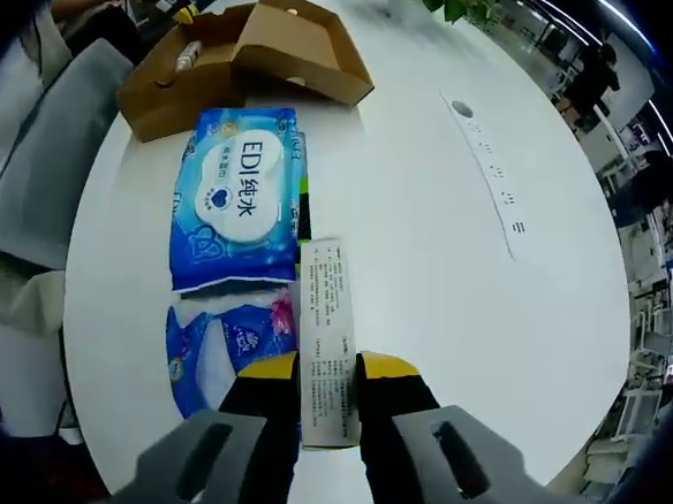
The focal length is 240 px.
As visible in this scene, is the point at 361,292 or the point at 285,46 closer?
the point at 361,292

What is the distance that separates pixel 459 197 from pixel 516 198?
0.115m

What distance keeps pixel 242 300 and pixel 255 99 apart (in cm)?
26.5

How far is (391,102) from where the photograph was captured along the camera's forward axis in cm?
28.7

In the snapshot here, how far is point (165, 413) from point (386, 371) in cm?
21.3

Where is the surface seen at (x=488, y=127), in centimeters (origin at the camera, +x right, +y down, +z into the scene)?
(25.6, -20.7, 30.8)

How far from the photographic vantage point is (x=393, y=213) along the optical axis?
231mm

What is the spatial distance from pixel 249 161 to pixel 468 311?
9.75 inches

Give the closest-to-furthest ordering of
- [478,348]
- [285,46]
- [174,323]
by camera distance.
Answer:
[174,323] < [478,348] < [285,46]

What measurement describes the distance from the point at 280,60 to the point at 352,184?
14.7 cm

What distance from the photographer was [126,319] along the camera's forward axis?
16.5cm

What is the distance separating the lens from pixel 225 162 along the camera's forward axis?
186 mm

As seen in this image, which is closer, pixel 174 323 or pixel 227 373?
pixel 227 373

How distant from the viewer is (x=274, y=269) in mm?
165

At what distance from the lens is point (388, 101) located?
0.287m

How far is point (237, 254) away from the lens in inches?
6.60

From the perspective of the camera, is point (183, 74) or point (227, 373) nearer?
point (227, 373)

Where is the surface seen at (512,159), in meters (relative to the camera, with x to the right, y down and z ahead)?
(0.283, -0.146, 0.292)

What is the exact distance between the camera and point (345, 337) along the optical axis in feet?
0.379

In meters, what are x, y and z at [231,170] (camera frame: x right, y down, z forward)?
(-0.089, -0.069, 0.185)

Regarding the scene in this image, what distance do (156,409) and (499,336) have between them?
13.94 inches

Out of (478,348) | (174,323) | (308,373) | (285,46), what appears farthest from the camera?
(285,46)

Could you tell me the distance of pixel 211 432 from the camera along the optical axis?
0.049 m
